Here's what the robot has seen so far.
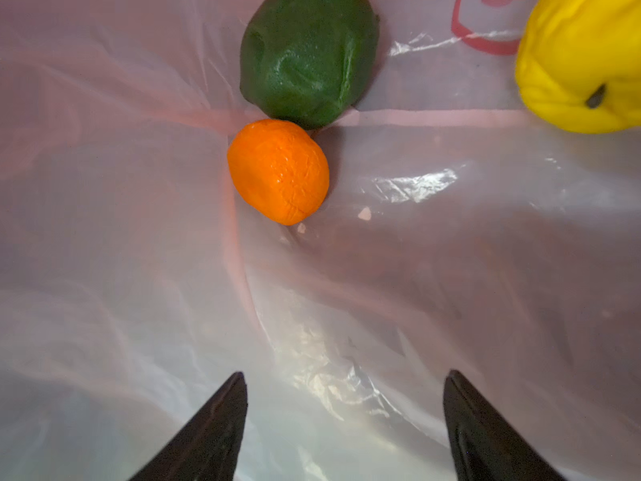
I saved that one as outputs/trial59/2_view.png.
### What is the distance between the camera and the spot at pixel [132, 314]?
0.277 m.

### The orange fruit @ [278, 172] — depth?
0.149 m.

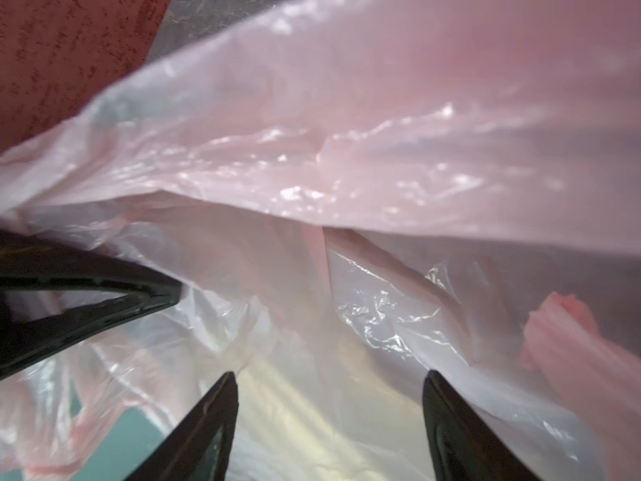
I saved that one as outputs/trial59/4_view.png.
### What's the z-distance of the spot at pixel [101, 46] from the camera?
0.461 m.

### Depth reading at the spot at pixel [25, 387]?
0.112 m.

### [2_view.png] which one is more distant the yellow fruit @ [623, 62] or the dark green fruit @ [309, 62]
The dark green fruit.

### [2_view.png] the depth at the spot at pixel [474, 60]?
0.144 m.

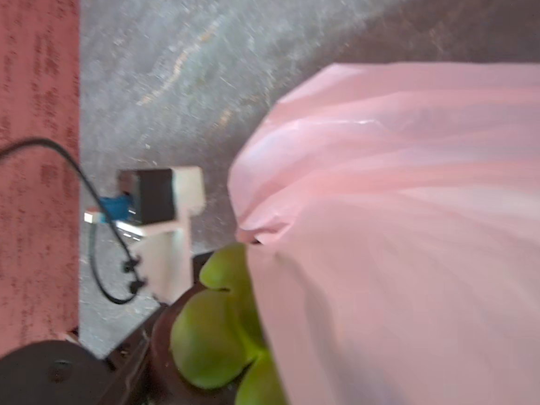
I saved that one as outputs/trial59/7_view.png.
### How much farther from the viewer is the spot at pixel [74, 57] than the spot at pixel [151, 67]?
0.191 m.

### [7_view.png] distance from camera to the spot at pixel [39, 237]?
0.588 m.

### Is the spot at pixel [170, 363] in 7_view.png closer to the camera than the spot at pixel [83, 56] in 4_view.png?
Yep.

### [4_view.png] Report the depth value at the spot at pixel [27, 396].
0.113 m.

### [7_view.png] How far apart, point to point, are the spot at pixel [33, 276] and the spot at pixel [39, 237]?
0.069 m.

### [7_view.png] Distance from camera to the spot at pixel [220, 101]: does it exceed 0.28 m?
Yep.

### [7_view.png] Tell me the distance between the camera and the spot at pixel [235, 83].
0.335 m.

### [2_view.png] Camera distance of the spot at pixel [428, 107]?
0.155 m.

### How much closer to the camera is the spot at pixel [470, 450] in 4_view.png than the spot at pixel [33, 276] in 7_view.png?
0.519 m.

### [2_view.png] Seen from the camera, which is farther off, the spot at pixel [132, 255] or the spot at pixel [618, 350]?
The spot at pixel [132, 255].

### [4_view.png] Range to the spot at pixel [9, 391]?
0.110 m.

